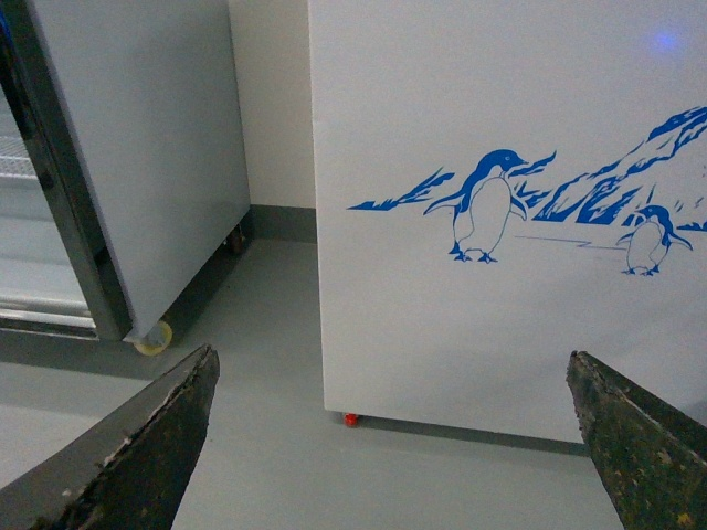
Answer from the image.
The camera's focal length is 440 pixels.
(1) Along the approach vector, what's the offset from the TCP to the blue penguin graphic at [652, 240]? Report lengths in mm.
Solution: 316
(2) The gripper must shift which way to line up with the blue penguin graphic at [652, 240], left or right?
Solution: right
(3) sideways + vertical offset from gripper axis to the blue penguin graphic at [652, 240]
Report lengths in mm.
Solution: right: 290, down: 122
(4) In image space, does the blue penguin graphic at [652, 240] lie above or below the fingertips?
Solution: above
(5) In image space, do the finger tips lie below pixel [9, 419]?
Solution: no
